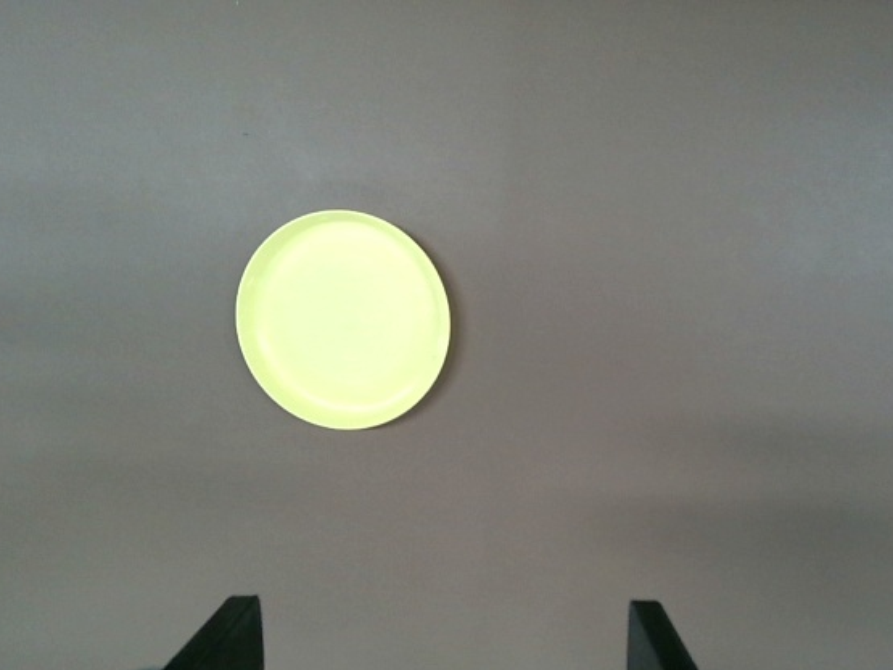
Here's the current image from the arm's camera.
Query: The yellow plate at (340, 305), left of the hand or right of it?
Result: left
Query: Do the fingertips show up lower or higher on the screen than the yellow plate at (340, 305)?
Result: lower
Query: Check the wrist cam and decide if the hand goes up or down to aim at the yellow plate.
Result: up
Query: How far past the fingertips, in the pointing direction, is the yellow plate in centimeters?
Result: roughly 38.9cm
